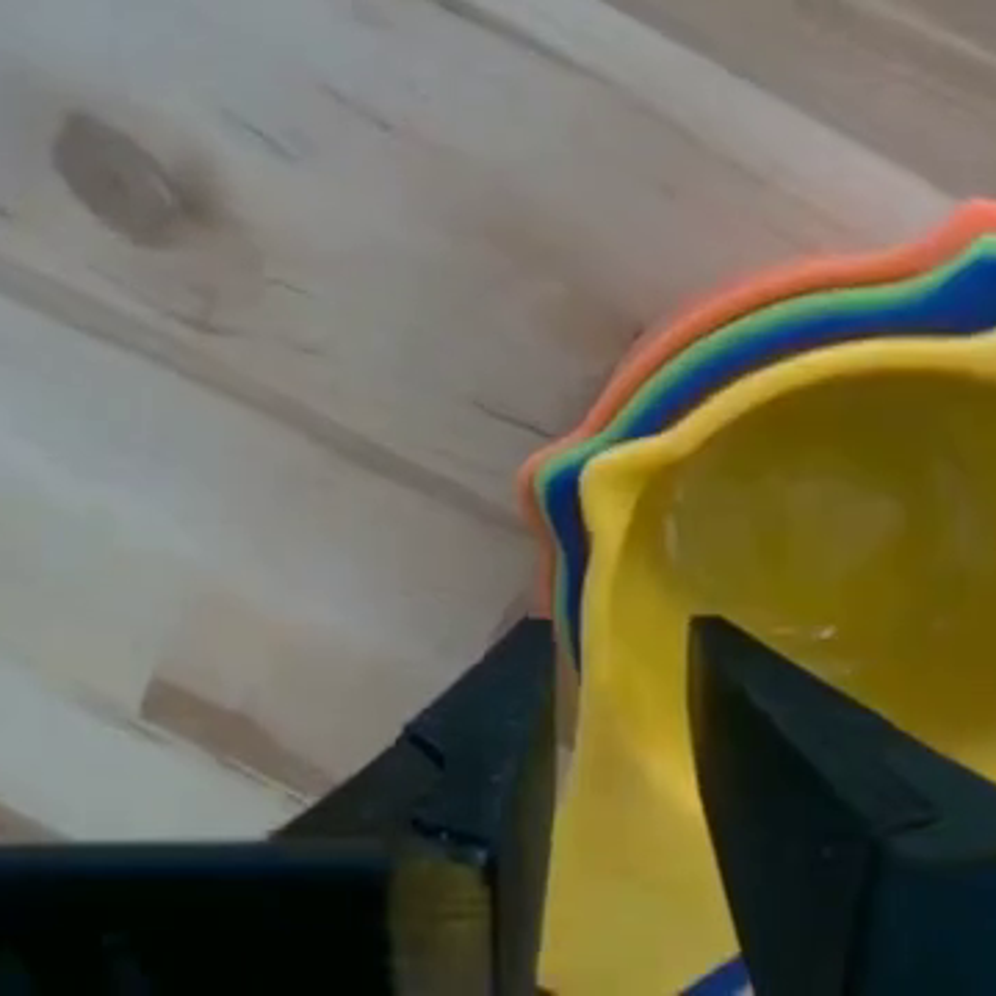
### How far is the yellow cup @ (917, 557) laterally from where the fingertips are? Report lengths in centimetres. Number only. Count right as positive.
4.9

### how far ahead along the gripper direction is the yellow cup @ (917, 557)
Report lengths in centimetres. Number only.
3.5

